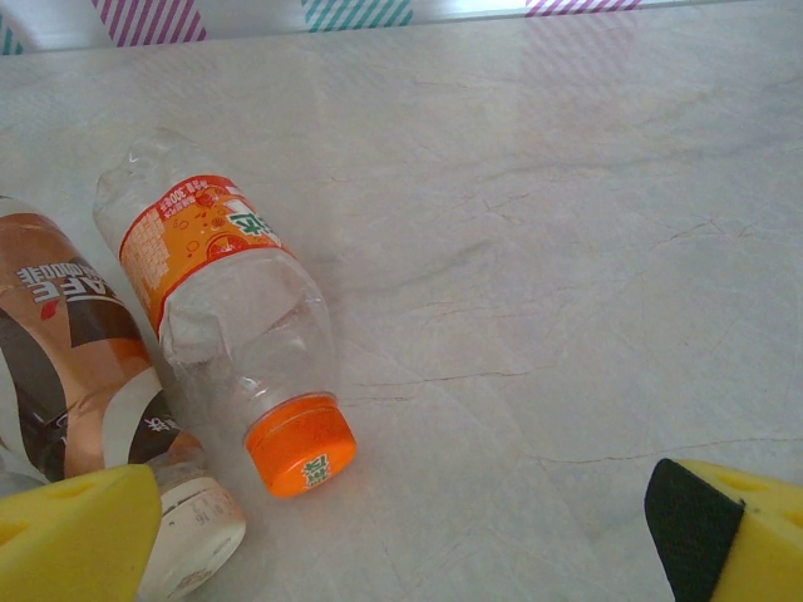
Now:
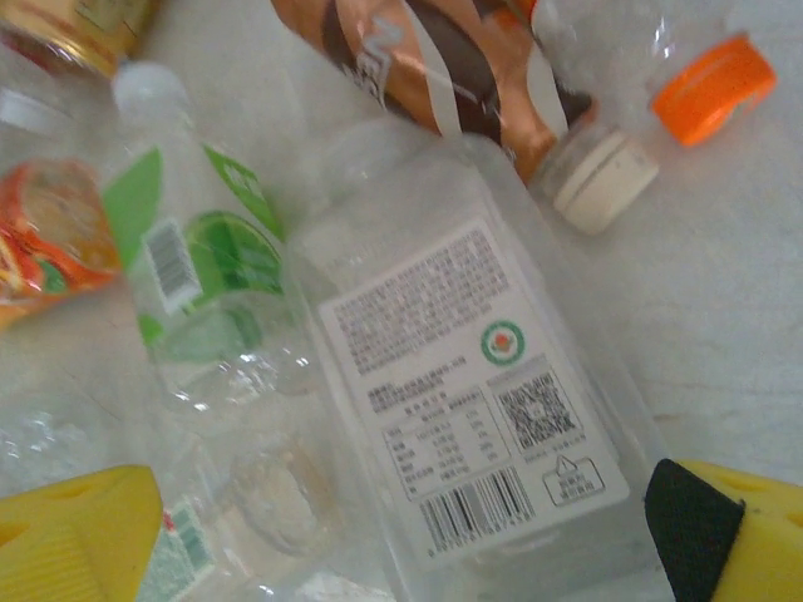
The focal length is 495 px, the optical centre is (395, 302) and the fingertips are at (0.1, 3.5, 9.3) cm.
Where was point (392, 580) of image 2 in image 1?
out of view
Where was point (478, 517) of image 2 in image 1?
out of view
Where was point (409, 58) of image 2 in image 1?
out of view
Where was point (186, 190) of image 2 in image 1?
out of view
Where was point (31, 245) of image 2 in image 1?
out of view
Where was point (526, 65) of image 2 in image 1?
[114, 395]
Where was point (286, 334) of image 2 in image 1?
out of view
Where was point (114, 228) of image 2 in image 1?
out of view
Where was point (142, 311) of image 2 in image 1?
out of view
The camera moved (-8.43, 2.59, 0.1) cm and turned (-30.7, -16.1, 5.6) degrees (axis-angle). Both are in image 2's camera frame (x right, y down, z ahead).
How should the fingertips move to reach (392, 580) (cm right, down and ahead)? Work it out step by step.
Match in image 1: out of view, so can't triangulate
Depth by eye ≈ 17.9 cm
Right of the camera = (x − centre x) × depth ÷ focal length = (392 − 395) × 17.9 ÷ 495 = -0.1 cm
Down from the camera = (y − centre y) × depth ÷ focal length = (580 − 302) × 17.9 ÷ 495 = 10.1 cm
From the fingertips = (right, down, depth) − fingertips = (-0.1, 10.1, 17.9) − (0.1, 3.5, 9.3) = (-0.2, 6.6, 8.6) cm
Would the fingertips close on that exact spot? no
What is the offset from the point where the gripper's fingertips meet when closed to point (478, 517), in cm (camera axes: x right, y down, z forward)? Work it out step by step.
Match in image 1: out of view, so can't triangulate
Depth by eye ≈ 14.5 cm
Right of the camera = (x − centre x) × depth ÷ focal length = (478 − 395) × 14.5 ÷ 495 = 2.4 cm
Down from the camera = (y − centre y) × depth ÷ focal length = (517 − 302) × 14.5 ÷ 495 = 6.3 cm
From the fingertips = (right, down, depth) − fingertips = (2.4, 6.3, 14.5) − (0.1, 3.5, 9.3) = (2.3, 2.8, 5.2) cm
Would the fingertips close on that exact spot? no
